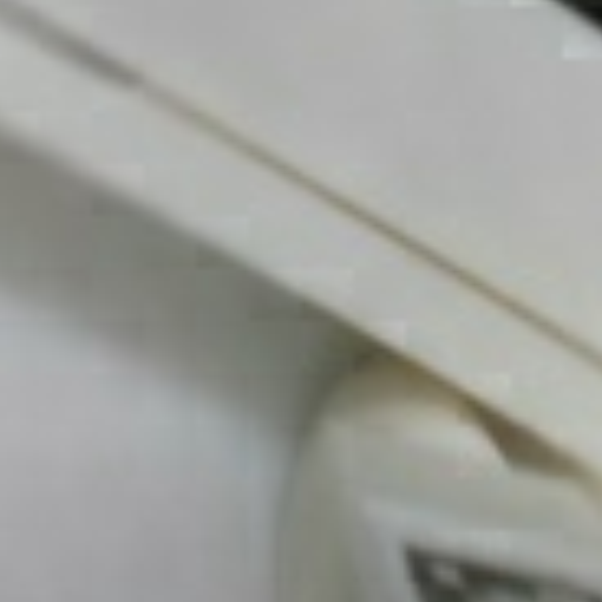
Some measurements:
Of the two, pixel (186, 395) and pixel (435, 140), the one nearest the camera is pixel (435, 140).
The camera is separated from pixel (533, 454) by 4.9 inches.
Pixel (42, 101) appears at a camera distance of 4.5 inches.
Seen from the camera, pixel (238, 382) lies at a depth of 5.7 inches.
From pixel (238, 382) to pixel (186, 395) it is 0.3 inches.
In this image, the depth of pixel (265, 579) is roughly 5.8 inches.
The picture puts pixel (441, 448) at a depth of 4.9 inches.
Measured in 3D, the distance from pixel (42, 101) to pixel (441, 448) is 2.0 inches.
